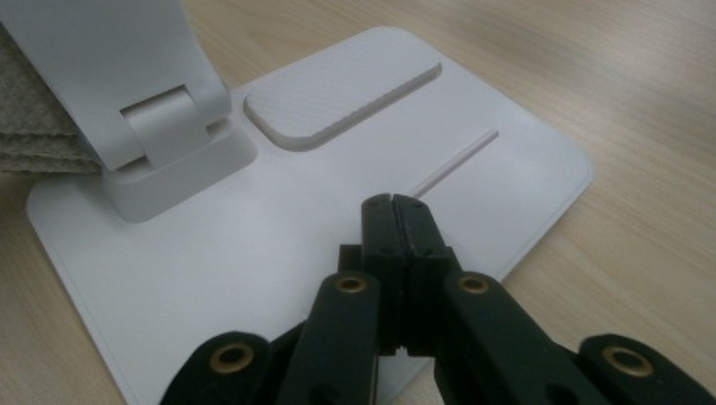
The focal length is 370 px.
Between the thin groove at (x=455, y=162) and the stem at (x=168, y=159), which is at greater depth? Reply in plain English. Farther: the thin groove
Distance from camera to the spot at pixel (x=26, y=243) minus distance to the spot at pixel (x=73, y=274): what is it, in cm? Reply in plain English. It's 2.1 cm deeper.
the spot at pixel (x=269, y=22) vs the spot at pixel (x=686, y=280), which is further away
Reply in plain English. The farther one is the spot at pixel (x=269, y=22).
